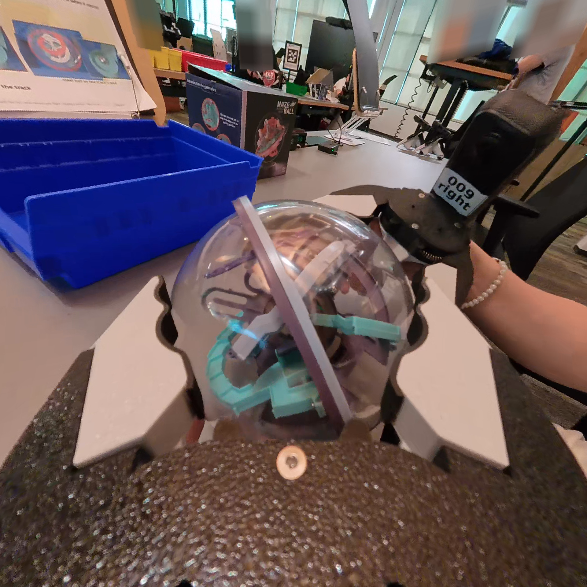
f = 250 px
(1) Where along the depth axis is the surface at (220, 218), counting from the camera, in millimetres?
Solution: Maybe 371 mm.
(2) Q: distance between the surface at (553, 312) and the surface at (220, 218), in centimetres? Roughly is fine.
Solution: ~43 cm
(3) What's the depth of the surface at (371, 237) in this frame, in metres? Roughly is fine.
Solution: It's roughly 0.14 m from the lens.
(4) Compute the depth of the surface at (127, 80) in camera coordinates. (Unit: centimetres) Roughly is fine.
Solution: Close to 39 cm.
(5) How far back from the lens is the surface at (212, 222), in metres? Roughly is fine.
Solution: 0.36 m or so.
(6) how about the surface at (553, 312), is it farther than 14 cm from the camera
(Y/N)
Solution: Y.
